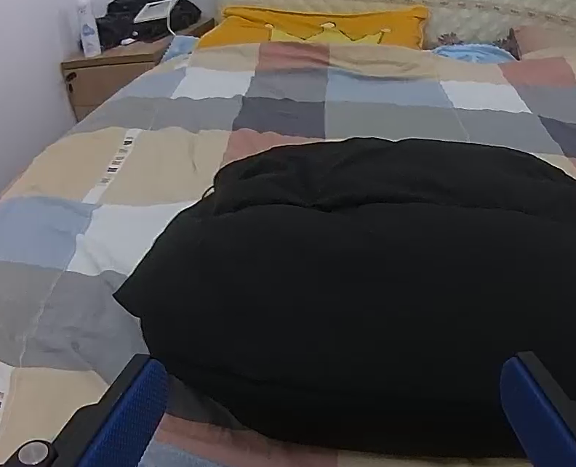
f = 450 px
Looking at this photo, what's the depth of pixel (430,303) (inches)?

~11.1in

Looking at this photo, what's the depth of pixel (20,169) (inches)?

~48.5in

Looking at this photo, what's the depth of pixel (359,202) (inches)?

~14.1in

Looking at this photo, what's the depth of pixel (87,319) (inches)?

~18.5in

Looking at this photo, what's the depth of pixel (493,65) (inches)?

~39.7in

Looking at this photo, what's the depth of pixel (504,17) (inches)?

~44.3in

